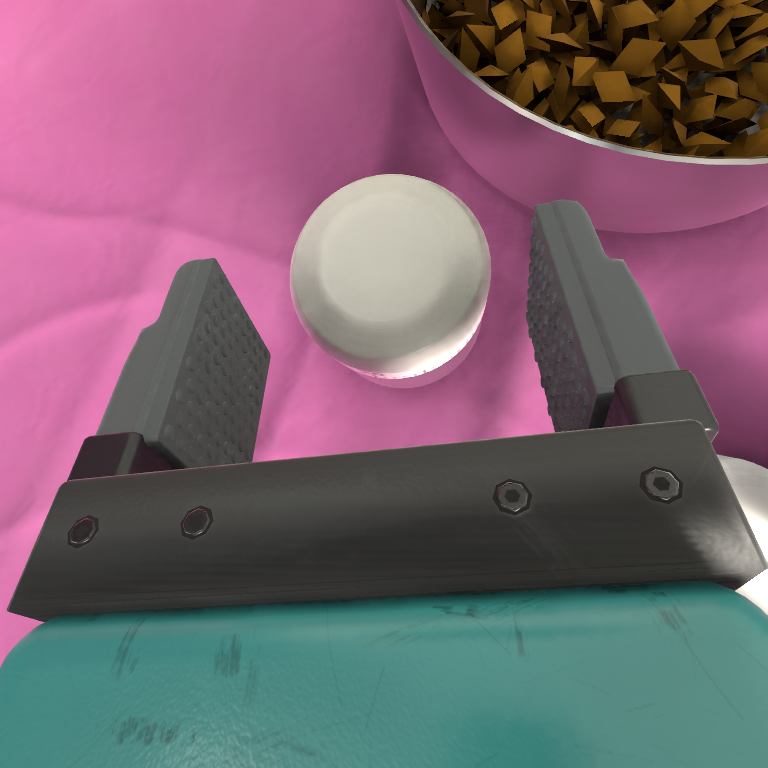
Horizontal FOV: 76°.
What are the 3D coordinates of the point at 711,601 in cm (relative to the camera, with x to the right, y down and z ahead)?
(3.5, 2.3, 5.2)

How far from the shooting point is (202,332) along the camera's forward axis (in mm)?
108

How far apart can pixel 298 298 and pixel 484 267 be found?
5.5 cm

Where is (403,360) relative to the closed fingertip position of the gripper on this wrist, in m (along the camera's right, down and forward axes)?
(0.006, 0.018, 0.012)

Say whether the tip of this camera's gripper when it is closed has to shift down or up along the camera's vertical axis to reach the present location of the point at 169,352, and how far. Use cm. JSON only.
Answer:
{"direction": "down", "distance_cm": 1.8}

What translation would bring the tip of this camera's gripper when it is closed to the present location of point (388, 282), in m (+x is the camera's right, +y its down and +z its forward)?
(0.002, -0.004, 0.009)

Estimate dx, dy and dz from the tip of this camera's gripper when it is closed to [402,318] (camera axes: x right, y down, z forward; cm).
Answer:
(0.6, 0.6, 0.8)

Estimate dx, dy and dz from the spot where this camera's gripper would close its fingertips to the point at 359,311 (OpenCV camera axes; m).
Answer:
(-0.006, 0.004, 0.010)

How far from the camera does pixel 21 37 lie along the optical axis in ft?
0.797

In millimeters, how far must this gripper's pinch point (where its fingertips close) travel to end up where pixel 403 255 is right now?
16

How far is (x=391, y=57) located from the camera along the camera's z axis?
21.2 cm

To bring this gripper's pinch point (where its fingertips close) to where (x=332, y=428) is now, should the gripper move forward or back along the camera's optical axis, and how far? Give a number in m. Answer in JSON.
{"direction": "forward", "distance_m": 0.069}

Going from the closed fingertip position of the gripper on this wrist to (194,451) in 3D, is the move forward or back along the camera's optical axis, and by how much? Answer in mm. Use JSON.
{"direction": "back", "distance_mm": 30}

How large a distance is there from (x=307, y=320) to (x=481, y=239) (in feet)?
0.184

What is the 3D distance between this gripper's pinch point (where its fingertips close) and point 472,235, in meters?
0.033

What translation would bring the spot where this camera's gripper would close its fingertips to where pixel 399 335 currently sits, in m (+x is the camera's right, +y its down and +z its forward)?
(0.005, 0.011, 0.009)

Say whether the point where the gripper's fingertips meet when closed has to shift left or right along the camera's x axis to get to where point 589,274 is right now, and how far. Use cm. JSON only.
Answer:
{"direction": "right", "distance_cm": 3.9}

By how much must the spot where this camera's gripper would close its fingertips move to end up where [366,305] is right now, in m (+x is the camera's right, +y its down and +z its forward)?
(-0.004, 0.002, 0.010)

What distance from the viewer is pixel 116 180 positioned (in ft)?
0.742

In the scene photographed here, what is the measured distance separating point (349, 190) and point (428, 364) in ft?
0.187
